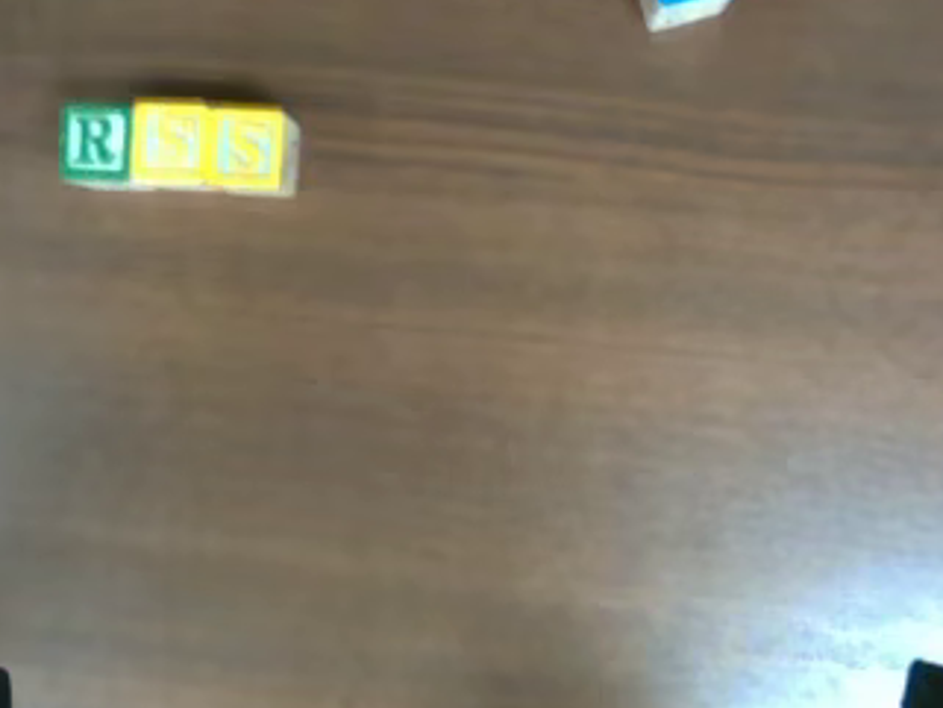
Query: Given a 6cm finger opening, is the yellow cube seen at (171, 151) too wide? Format: JSON
Result: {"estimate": false}
Query: In camera terms, the target is the green cube seen at (95, 124): what left/right, up/down and forward/back move should the yellow cube seen at (171, 151) make to get there? Use cm. Count right and up and forward as positive. Format: JSON
Result: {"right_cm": -3.2, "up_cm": 1.1, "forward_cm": 0.3}
